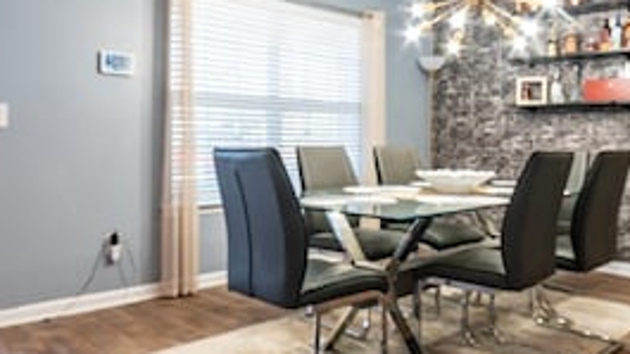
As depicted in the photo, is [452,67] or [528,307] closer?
[528,307]

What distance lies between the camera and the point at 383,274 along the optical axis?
8.23 feet

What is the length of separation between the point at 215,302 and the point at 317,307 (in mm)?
1690

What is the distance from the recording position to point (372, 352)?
2.88 metres

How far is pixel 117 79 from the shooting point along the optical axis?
388 centimetres

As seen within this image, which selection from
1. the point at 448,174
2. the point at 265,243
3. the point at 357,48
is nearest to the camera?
the point at 265,243

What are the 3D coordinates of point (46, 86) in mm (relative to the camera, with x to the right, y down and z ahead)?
(-1562, -551, 3615)

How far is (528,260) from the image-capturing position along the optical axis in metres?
2.40

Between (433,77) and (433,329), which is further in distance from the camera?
(433,77)

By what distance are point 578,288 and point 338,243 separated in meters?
1.94

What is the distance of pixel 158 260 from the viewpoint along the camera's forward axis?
4083 mm

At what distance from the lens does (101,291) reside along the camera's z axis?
3848mm

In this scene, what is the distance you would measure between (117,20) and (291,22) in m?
1.46

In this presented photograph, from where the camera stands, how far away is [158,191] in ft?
13.4

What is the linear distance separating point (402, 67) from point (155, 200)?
282 centimetres

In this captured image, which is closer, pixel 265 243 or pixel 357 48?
pixel 265 243

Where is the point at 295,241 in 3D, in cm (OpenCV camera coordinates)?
(-5, 23, 217)

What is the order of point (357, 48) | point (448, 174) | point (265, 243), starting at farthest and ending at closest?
point (357, 48), point (448, 174), point (265, 243)

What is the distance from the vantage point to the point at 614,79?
4251mm

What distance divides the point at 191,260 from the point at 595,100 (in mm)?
3307

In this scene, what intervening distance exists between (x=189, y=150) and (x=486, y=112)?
2886mm

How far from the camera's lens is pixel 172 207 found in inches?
158

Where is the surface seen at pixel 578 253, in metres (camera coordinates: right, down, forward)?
(1.31, 0.37, 2.71)
